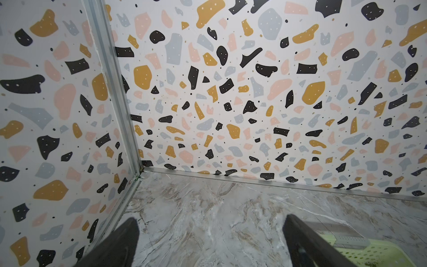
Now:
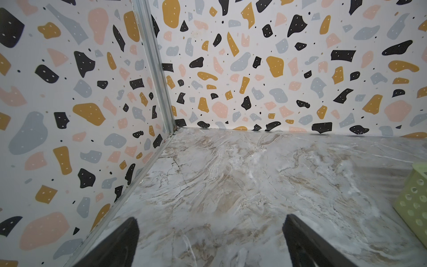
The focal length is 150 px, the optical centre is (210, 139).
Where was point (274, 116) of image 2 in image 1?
[232, 165]
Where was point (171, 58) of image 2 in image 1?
[140, 112]
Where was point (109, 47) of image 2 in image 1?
[75, 118]
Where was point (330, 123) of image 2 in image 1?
[273, 174]
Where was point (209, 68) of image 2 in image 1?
[177, 124]
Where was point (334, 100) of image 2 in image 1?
[275, 159]
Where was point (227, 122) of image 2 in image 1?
[192, 166]
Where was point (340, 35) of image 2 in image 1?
[279, 119]
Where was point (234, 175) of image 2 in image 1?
[196, 233]
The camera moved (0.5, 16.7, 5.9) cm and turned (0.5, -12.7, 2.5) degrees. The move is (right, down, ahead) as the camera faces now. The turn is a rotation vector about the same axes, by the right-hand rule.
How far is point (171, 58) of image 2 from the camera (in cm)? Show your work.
In image 1: (140, 112)
Lens distortion: small, but non-square pixels can throw off triangulation
Estimated depth ~ 47.5 cm
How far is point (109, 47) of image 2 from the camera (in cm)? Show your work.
In image 1: (75, 118)
Lens distortion: small, but non-square pixels can throw off triangulation
Estimated depth ~ 34.6 cm
